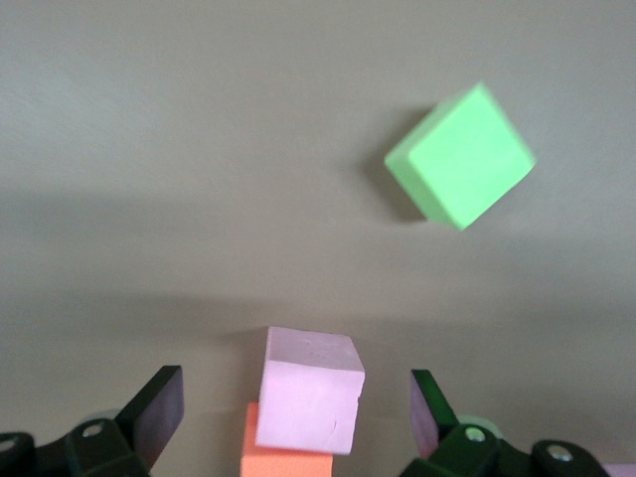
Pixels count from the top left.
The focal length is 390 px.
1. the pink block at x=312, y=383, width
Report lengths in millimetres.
roughly 60mm
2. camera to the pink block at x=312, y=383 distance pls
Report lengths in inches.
Looks like 9.2in.
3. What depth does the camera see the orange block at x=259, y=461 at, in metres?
The camera is 0.241m from the orange block at x=259, y=461.
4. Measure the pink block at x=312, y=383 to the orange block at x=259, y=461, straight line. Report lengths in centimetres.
Somewhere around 6.3cm.
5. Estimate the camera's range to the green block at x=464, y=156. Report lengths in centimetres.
I'd estimate 22.1cm.
